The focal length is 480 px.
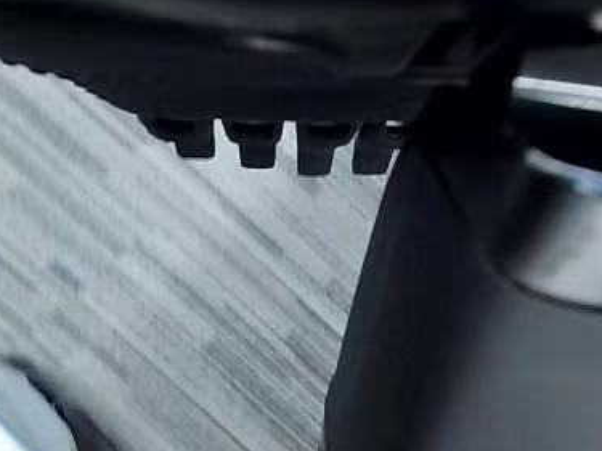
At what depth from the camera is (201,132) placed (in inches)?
4.95

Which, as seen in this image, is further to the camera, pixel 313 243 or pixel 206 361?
pixel 313 243

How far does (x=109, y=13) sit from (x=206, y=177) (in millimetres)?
630

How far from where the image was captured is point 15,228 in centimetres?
55.8

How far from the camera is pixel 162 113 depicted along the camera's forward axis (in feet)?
0.274

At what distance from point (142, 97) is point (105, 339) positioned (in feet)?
1.790

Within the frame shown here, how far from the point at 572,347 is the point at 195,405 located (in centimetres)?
58.6

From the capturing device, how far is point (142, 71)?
0.206ft

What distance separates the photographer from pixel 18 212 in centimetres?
56.4

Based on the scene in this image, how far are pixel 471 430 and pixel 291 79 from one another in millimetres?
45

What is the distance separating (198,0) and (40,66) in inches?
1.14

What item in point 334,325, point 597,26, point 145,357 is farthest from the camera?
point 334,325

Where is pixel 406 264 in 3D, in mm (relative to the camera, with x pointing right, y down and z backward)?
(12, 4, -53)

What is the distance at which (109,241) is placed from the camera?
0.592m

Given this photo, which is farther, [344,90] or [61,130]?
[61,130]

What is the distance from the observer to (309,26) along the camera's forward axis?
4.9cm

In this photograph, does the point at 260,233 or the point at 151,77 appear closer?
the point at 151,77

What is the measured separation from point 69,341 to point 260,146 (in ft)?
1.616

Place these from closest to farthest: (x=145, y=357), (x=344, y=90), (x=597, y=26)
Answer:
(x=597, y=26)
(x=344, y=90)
(x=145, y=357)

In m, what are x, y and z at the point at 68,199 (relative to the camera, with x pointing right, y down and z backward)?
(-0.290, -0.032, -0.590)

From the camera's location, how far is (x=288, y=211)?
2.287 feet

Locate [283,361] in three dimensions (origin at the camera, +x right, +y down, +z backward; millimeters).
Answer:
(-23, 178, -623)

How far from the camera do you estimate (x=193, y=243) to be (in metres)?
0.631
